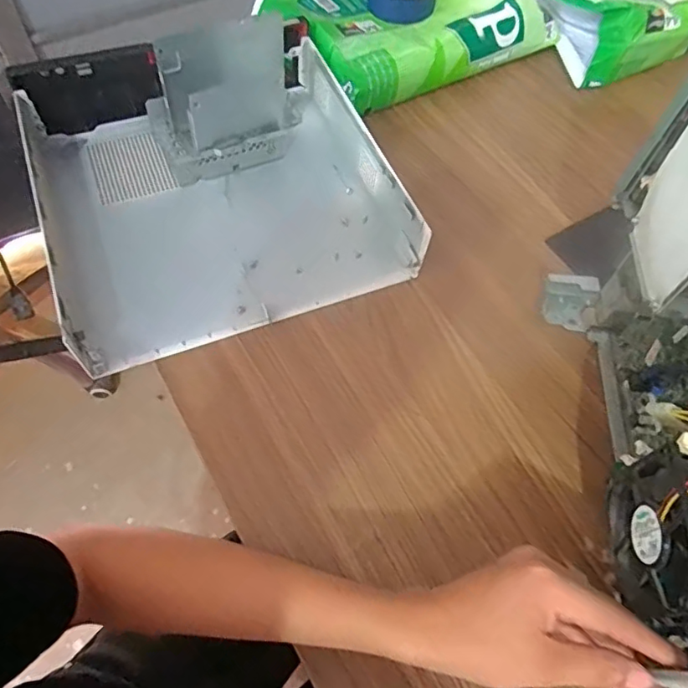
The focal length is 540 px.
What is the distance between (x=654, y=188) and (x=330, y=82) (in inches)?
15.44

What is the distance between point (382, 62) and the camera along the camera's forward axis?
0.626 meters

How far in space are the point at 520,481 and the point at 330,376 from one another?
7.27 inches

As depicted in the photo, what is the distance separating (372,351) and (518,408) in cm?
14.2

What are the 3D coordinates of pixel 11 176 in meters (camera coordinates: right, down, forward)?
(-0.544, -0.275, 0.866)

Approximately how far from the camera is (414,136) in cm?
66.2

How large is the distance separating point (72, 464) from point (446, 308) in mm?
905

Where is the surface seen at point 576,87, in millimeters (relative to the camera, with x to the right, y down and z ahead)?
(308, -340, 717)

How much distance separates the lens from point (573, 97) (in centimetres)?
70.1

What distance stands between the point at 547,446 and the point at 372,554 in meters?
0.183

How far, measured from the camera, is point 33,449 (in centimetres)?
108.3

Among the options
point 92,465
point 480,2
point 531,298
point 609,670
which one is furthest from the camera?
point 92,465

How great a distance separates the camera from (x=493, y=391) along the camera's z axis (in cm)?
49.7

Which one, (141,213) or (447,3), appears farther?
(447,3)

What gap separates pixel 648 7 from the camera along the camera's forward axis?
67.2 centimetres

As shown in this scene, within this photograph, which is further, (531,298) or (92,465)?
(92,465)

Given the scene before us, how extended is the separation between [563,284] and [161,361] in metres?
0.381

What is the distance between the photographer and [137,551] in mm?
359

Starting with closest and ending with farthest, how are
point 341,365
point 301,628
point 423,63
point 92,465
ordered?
1. point 301,628
2. point 341,365
3. point 423,63
4. point 92,465

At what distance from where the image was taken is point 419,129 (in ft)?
2.194

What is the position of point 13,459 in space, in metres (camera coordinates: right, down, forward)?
(-0.666, 0.232, 1.069)

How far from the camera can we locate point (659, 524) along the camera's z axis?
1.057 ft

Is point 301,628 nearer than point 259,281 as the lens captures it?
Yes
